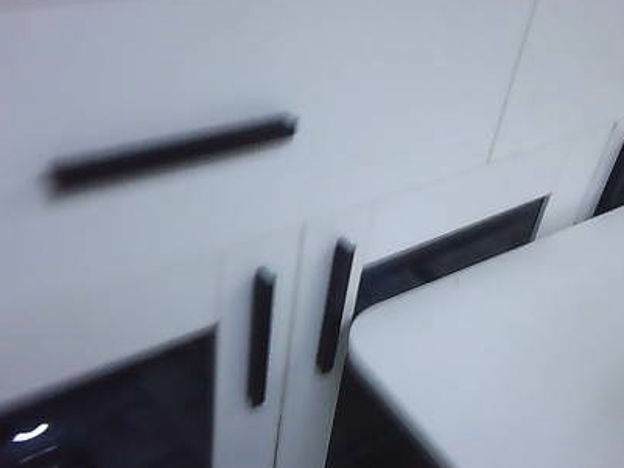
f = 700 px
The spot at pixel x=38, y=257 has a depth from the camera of 41.9 cm.
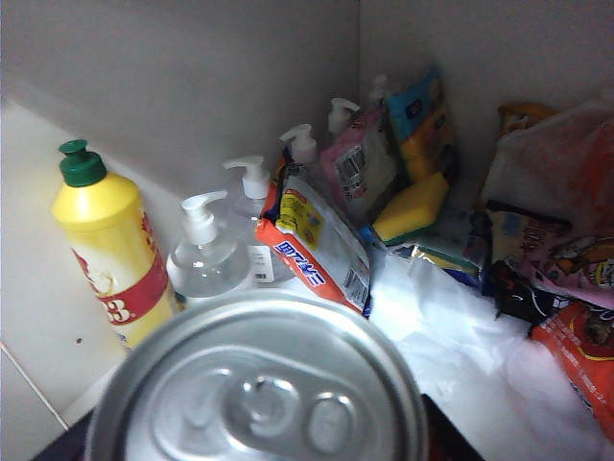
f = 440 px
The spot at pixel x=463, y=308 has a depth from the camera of 39.7 cm.
